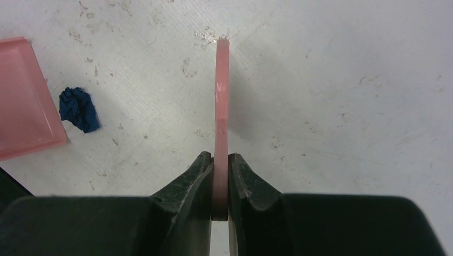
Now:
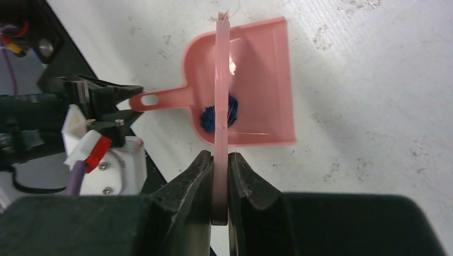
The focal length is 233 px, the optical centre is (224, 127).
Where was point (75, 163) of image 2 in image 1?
moved
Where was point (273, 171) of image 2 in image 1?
hidden
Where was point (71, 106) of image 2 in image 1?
out of view
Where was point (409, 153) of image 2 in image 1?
[272, 147]
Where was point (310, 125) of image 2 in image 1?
[196, 140]
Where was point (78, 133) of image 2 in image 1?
out of view
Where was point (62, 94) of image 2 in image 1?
moved
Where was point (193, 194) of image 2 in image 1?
on the gripper
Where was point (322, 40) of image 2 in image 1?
[188, 70]
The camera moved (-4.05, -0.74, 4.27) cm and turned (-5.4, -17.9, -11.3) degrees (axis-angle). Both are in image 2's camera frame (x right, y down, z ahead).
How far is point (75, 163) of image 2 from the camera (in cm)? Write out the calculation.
Same point in image 1: it moved, so can't triangulate
Estimated depth ≈ 13.0 cm
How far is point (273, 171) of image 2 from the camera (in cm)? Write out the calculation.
Same point in image 1: hidden, so can't triangulate
Estimated depth ≈ 30.9 cm
